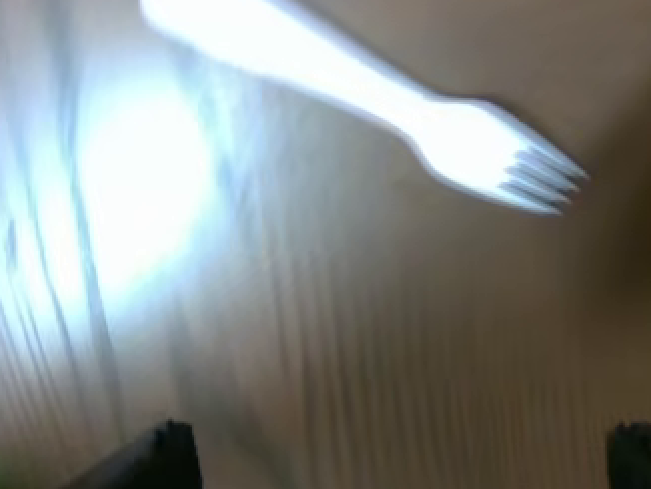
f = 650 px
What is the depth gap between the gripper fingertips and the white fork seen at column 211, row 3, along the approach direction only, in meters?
0.166
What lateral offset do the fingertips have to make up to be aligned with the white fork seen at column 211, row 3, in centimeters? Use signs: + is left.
6.4
